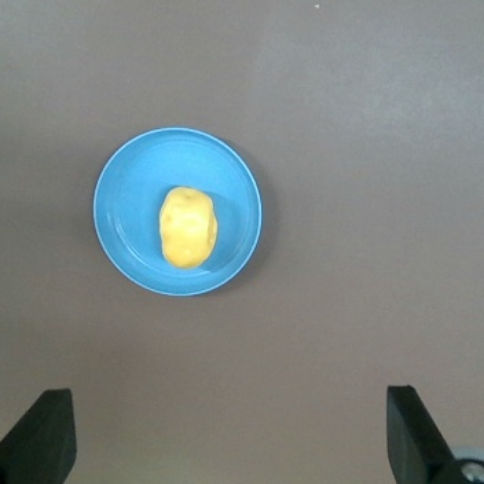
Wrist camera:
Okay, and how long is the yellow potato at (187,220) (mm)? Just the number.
89
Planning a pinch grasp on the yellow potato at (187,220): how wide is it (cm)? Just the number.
6.2
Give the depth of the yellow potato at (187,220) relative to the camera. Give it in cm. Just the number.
58.5
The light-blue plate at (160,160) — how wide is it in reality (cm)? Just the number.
19.8
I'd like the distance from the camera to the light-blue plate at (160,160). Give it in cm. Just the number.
62.7
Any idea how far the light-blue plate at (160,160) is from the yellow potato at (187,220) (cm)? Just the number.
9.0
